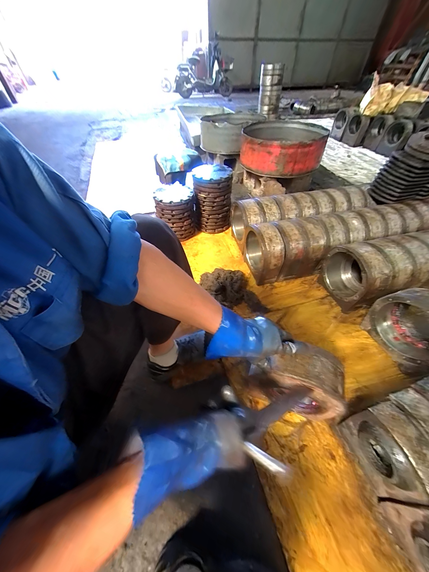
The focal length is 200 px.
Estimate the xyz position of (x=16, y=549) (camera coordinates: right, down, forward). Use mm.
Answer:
(-175, 233, 181)

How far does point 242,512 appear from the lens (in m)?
0.48

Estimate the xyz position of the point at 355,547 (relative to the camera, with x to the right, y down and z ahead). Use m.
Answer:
(0.300, 0.556, 0.435)

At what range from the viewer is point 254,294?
0.93 m

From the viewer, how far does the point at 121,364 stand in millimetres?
382

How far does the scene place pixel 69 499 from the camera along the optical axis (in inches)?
8.43

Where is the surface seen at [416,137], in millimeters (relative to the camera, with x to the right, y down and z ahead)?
(852, -626, 865)

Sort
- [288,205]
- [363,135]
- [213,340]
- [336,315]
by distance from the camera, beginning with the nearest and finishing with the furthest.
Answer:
1. [213,340]
2. [336,315]
3. [288,205]
4. [363,135]

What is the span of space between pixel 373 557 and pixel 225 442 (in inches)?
19.94

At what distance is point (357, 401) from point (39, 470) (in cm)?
74.9

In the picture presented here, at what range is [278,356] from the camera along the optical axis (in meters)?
0.50

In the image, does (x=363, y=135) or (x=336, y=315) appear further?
(x=363, y=135)

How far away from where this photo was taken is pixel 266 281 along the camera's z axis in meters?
0.96

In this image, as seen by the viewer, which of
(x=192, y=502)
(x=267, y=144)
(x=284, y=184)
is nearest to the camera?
(x=192, y=502)

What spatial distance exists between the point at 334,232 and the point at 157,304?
0.83 m

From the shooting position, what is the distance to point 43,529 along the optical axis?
0.632 feet

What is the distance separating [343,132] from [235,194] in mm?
1594

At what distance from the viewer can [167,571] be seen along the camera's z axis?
375 mm

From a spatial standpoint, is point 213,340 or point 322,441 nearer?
point 213,340

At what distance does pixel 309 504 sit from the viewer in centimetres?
48.0

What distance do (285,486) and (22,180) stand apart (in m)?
0.76

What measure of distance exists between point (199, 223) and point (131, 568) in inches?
49.53

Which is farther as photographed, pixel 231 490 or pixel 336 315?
pixel 336 315
